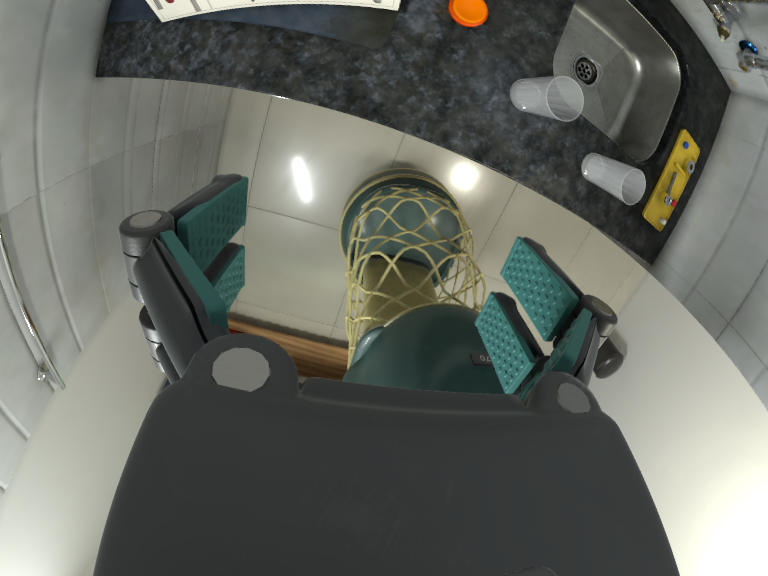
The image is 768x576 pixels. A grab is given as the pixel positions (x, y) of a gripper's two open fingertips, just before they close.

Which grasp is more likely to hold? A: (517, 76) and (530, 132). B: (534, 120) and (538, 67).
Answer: B

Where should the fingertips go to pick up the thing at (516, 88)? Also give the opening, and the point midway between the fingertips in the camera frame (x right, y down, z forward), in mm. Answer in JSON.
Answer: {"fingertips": [[537, 69], [541, 124]], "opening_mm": 86, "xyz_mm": [228, -279, 354]}

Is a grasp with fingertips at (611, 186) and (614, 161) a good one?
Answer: No

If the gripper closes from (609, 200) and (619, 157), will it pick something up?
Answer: Yes

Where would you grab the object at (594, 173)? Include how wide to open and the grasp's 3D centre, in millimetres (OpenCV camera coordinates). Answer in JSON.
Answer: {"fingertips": [[607, 200], [619, 157]], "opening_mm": 84, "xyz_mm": [411, -195, 423]}

